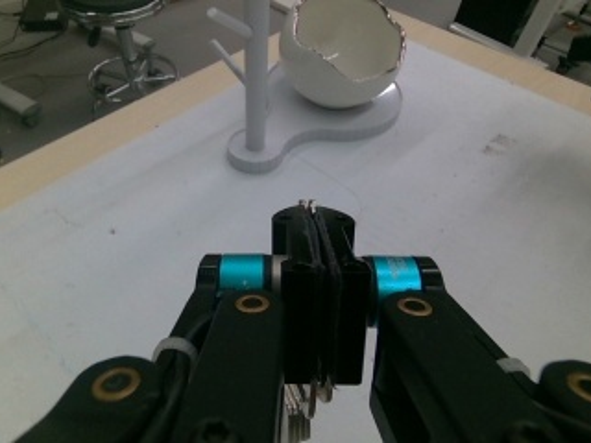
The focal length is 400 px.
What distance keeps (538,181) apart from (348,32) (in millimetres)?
266

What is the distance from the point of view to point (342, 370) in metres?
0.085

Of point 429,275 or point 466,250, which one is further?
point 466,250

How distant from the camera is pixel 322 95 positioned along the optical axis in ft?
1.410

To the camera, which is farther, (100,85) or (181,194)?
(100,85)

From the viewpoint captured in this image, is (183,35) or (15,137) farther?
(183,35)

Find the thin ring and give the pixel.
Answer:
(309, 203)

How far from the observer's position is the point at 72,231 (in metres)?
0.342

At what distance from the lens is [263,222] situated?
36.9 cm

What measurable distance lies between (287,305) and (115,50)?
1.992 m

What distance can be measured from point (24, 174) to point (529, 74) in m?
0.683

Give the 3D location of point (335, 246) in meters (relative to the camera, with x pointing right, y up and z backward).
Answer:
(0.009, -0.006, -0.094)

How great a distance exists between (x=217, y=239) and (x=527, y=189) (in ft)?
1.057

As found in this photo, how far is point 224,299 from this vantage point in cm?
7.3

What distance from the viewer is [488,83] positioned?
1.816 feet

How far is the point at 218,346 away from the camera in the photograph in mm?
61

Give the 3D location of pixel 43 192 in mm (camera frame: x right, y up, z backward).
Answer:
(-240, 27, -366)

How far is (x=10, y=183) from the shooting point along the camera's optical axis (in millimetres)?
389
